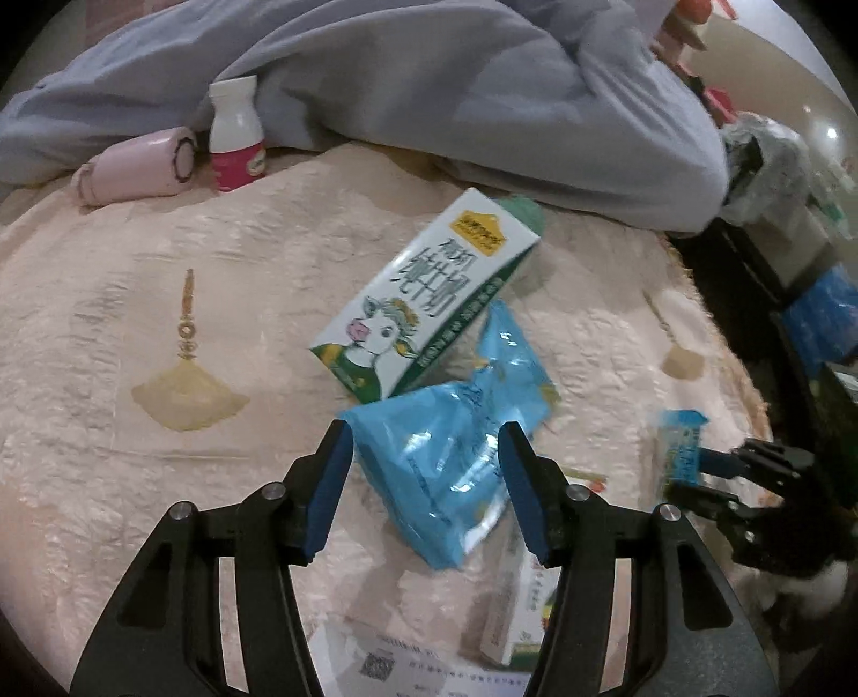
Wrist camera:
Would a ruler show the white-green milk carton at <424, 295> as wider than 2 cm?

yes

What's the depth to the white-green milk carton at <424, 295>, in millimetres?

147 mm

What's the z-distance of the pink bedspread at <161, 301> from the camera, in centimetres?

16.0 cm

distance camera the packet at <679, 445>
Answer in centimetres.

16.5 cm

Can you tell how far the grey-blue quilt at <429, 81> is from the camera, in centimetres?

18.6 cm

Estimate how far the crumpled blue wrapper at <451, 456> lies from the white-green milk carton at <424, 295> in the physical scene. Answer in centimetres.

7.1 cm

